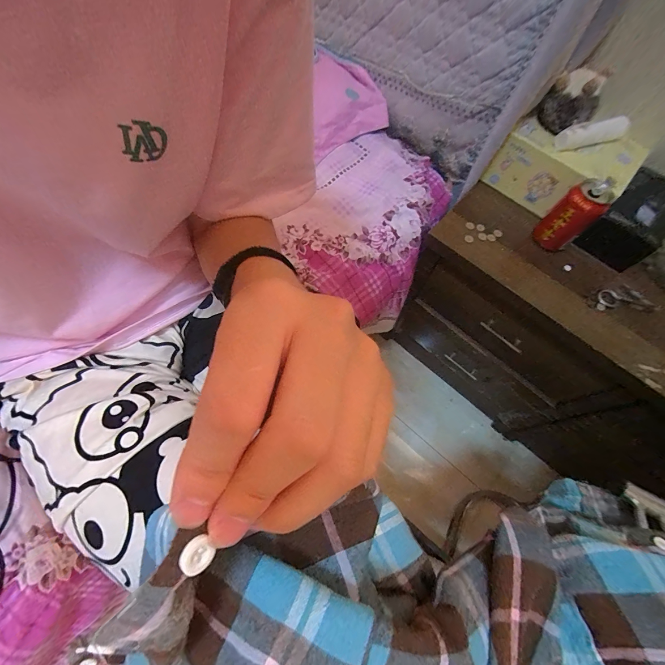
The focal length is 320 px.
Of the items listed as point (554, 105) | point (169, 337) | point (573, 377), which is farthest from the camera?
point (573, 377)

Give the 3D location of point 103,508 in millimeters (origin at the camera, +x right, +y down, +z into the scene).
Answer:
(-177, 136, 249)

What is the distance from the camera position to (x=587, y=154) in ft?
1.773

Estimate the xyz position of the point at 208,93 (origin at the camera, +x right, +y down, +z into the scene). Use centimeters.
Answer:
(-7.6, -14.7, 19.8)

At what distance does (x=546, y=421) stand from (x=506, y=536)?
0.568 metres

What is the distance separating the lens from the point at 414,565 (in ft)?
0.893

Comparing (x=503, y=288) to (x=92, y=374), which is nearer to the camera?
(x=92, y=374)

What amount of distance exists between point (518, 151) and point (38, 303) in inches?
27.50

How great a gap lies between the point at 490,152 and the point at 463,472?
2.507ft

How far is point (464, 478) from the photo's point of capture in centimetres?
87.4

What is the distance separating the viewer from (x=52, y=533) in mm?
393

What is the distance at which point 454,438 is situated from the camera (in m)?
0.931

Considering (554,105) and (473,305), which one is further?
(473,305)

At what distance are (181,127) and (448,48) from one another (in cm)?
54.9

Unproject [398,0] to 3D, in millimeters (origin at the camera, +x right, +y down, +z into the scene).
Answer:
(112, -562, 547)

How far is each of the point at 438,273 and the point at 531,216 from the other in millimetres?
192

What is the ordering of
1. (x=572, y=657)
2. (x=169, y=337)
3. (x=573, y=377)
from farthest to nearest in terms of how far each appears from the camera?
1. (x=573, y=377)
2. (x=169, y=337)
3. (x=572, y=657)

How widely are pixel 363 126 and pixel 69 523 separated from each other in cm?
76.0

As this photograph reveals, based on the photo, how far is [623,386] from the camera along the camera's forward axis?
21.22 inches

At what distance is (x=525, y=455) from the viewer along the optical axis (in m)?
0.884

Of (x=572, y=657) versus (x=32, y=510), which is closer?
(x=572, y=657)

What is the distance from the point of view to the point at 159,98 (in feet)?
0.626

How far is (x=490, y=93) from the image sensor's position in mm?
537
